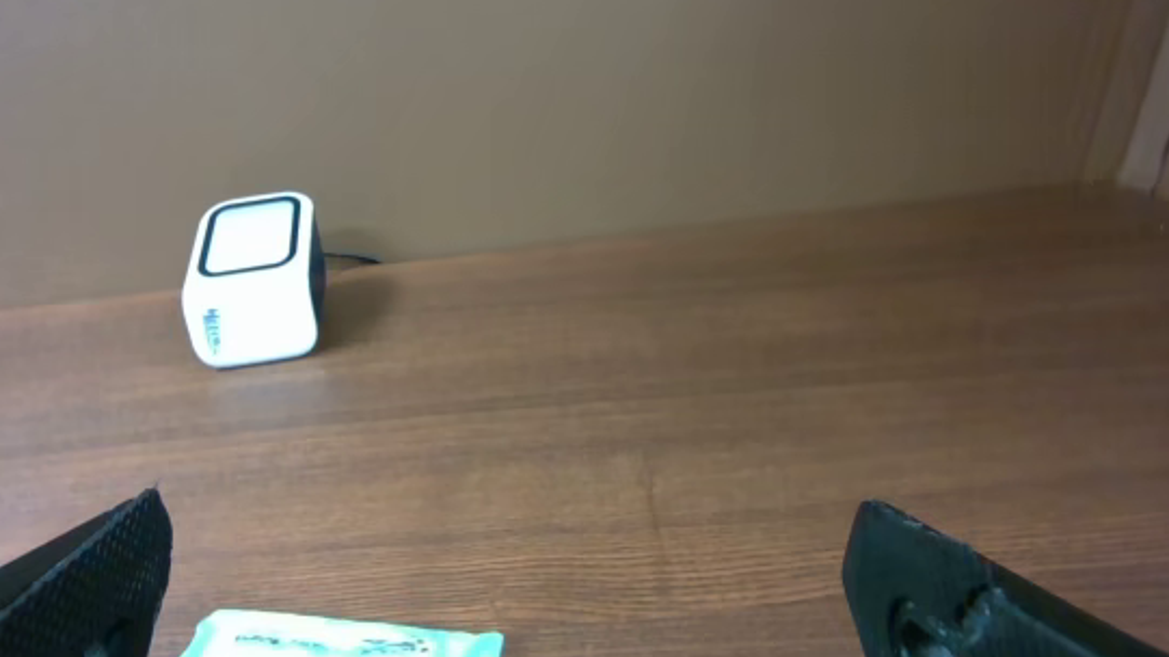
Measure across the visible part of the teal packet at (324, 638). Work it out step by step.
Physical size ~ 12.2 cm
Endpoints: (193, 638), (502, 638)
Apparent size = 502 - 193 = 309 px
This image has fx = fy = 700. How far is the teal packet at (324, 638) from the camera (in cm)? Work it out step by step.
Depth = focal length * physical size / apparent size = 700 * 12.2 / 309 = 27.6 cm
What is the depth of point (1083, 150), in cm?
60.9
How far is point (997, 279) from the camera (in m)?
0.489
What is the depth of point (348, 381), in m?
0.471
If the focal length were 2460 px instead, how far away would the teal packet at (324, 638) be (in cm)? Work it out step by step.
Depth = focal length * physical size / apparent size = 2460 * 12.2 / 309 = 97.1 cm
